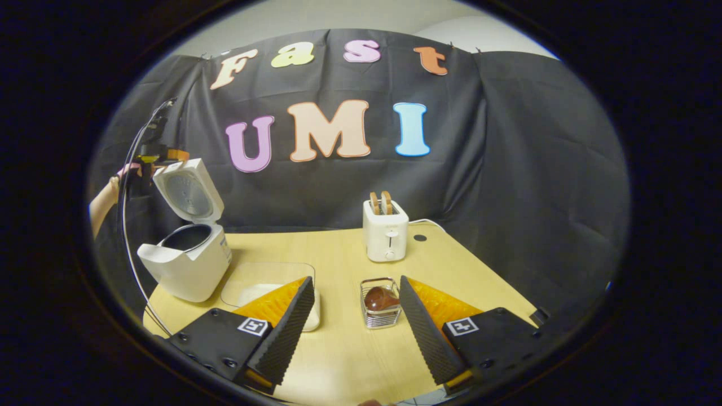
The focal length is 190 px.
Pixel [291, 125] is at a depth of 0.63 m.
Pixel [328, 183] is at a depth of 0.74 m.
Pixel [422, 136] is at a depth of 0.71 m.
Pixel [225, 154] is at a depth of 0.62 m.
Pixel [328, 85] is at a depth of 0.59 m.
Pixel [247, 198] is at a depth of 0.70 m.
